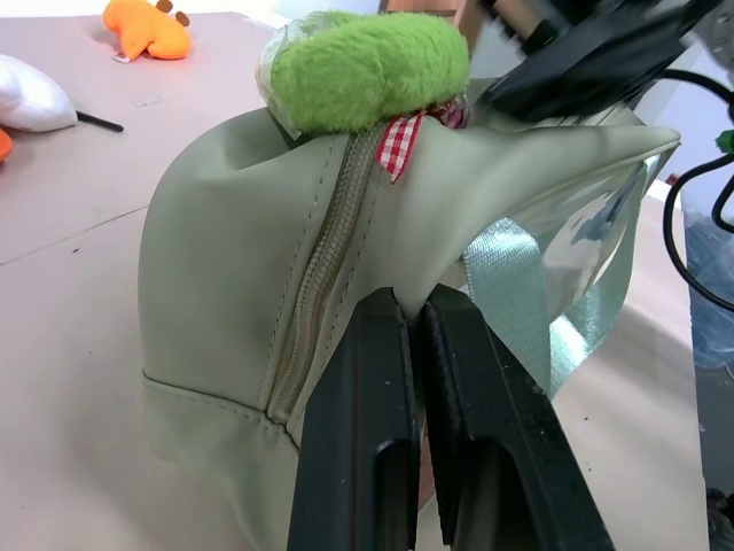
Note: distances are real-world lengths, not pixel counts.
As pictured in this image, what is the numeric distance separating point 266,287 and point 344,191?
1.34 inches

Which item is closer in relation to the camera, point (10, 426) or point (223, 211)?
point (223, 211)

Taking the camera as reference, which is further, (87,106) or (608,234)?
(87,106)

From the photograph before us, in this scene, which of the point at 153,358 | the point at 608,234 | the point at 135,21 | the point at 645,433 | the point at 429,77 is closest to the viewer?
the point at 429,77

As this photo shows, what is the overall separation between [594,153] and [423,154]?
0.07 m

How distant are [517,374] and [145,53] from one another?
0.59 metres

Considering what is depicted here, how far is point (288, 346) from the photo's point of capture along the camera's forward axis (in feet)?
0.40

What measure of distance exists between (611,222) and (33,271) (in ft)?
0.95

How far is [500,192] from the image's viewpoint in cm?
10.7

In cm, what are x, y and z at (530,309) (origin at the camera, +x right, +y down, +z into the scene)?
(4.3, 0.9, 12.2)

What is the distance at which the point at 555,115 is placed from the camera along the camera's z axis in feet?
0.43

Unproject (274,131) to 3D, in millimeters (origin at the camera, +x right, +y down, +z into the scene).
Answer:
(-28, -41, 128)

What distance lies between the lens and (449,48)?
11.2 cm

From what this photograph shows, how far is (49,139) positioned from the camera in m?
0.34

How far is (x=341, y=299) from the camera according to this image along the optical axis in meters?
0.11

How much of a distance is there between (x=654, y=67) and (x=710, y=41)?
0.11 meters

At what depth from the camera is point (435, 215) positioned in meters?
0.10

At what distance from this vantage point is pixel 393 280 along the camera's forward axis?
0.10 meters

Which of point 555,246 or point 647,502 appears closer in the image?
point 555,246

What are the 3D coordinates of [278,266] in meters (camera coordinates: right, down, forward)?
(-0.024, -0.003, 0.118)

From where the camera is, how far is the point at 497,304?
0.367ft

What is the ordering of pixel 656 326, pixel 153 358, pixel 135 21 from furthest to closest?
pixel 135 21, pixel 656 326, pixel 153 358

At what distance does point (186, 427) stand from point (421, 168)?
12.0 centimetres
